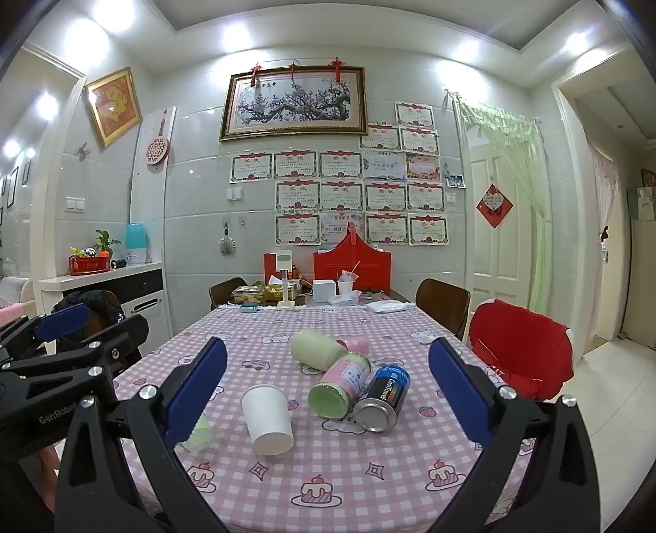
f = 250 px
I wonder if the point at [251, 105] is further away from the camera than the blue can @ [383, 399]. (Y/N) Y
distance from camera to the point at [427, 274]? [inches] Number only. 60.9
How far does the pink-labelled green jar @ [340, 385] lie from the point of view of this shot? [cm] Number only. 34.9
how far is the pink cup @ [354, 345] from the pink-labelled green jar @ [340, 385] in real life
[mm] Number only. 188
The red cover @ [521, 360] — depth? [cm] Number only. 52.2
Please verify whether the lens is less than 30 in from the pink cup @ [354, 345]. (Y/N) Y
